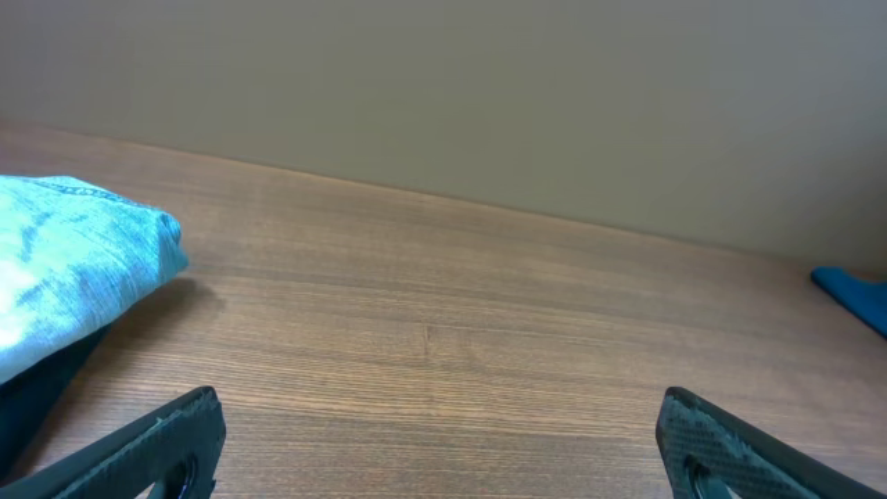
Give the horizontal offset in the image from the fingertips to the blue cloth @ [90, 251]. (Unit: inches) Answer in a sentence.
Lining my fingers up with the blue cloth @ [90, 251] takes a sideways move of 8.4 inches left.
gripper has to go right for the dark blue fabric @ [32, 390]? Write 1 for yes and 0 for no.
0
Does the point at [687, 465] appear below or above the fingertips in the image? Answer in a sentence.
In the image, the point at [687, 465] is below the fingertips.
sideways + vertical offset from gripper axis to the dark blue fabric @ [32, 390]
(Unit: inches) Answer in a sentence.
In the end effector's frame, pointing the fingers straight at the dark blue fabric @ [32, 390] calls for a shift of 8.4 inches left and 3.8 inches down.
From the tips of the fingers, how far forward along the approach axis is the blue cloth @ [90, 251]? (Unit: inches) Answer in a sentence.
The approach-axis offset between the TCP and the blue cloth @ [90, 251] is 6.7 inches.
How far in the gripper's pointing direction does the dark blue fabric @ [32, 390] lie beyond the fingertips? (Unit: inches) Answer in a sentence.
The forward offset of the dark blue fabric @ [32, 390] from the gripper's fingertips along the gripper's axis is 4.1 inches.
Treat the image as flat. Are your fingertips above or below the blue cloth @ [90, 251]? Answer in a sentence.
The fingertips appear below the blue cloth @ [90, 251] in the image.
